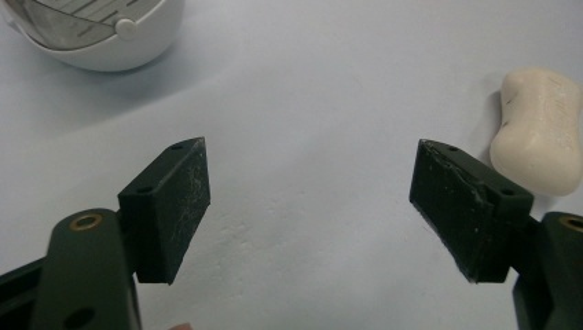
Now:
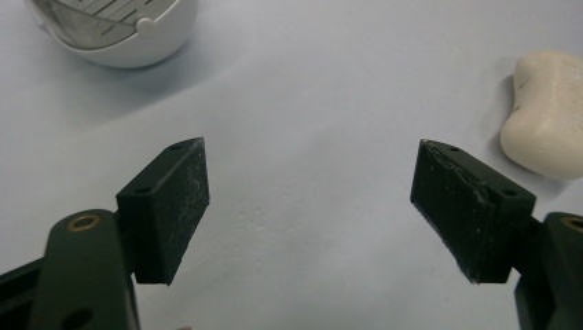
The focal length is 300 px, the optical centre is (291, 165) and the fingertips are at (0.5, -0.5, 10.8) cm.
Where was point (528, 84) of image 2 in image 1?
[516, 100]
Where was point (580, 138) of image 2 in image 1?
[568, 154]
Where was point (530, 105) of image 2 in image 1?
[518, 121]
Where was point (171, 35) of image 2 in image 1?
[154, 38]
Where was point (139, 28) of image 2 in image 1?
[119, 29]
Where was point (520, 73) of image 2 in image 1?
[507, 89]
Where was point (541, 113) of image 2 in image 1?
[529, 129]
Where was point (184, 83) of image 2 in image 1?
[168, 89]
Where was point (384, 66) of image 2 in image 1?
[374, 77]
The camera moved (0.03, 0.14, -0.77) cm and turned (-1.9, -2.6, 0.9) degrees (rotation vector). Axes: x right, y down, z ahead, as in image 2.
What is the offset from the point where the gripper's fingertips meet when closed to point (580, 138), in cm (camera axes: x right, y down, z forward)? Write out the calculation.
Match in image 1: (568, 154)
Lens distortion: small
Corrected for the turn = (568, 154) rotated by (1.9, 2.6, -0.9) degrees = (595, 139)
Parallax in x = 595 − 580 = 15 px
Pixels from centre = 595 − 291 = 304 px
Depth = (focal length × move right − pixels from centre × move ahead) ÷ parallax = (300 × 0.03 − 304 × (-0.77)) ÷ 15 = (9 − (-234.08)) ÷ 15 = 243.08 ÷ 15 = 16.2 cm
Right of the camera ≈ 15.8 cm
Down from the camera ≈ -1.5 cm
From the fingertips = (right, down, depth) − fingertips = (15.8, -1.5, 16.2) − (0.5, -0.5, 10.8) = (15.3, -1.0, 5.4) cm
Between the fingers? no
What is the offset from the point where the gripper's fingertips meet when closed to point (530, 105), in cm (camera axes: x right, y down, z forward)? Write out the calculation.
Match in image 1: (518, 121)
Lens distortion: small
Corrected for the turn = (518, 121) rotated by (1.9, 2.6, -0.9) degrees = (541, 105)
Parallax in x = 541 − 530 = 11 px
Pixels from centre = 541 − 291 = 250 px
Depth = (focal length × move right − pixels from centre × move ahead) ÷ parallax = (300 × 0.03 − 250 × (-0.77)) ÷ 11 = (9 − (-192.5)) ÷ 11 = 201.5 ÷ 11 = 18.3 cm
Right of the camera = (x − centre x) × depth ÷ focal length = (530 − 291) × 18.3 ÷ 300 = 14.6 cm
Down from the camera = (y − centre y) × depth ÷ focal length = (105 − 165) × 18.3 ÷ 300 = -3.7 cm
From the fingertips = (right, down, depth) − fingertips = (14.6, -3.7, 18.3) − (0.5, -0.5, 10.8) = (14.1, -3.2, 7.5) cm
Between the fingers? no
